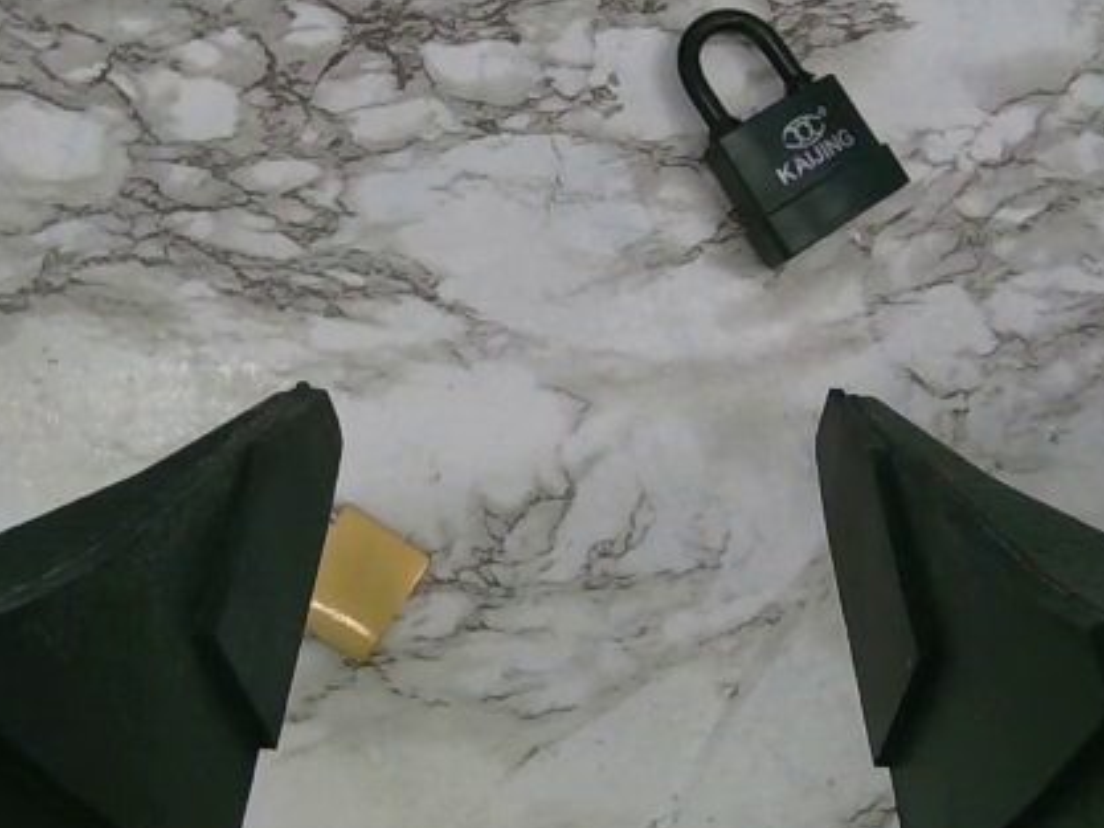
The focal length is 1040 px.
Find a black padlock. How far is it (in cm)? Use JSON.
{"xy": [800, 167], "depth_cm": 34.6}
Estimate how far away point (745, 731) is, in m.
0.340
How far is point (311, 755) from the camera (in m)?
0.307
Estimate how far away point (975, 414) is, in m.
0.379
